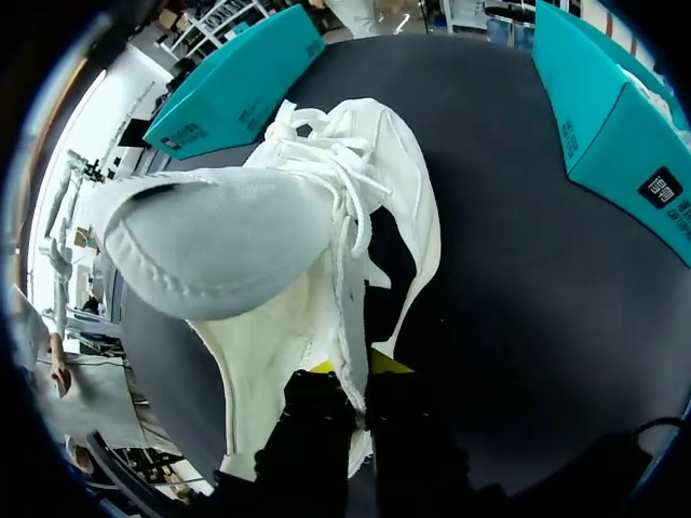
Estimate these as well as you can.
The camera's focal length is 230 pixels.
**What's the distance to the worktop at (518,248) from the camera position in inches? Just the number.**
6.2

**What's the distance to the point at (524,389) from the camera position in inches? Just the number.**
5.2

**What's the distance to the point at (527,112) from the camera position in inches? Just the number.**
6.7

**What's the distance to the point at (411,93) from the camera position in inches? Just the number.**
8.7

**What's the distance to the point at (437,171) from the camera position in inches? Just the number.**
7.6

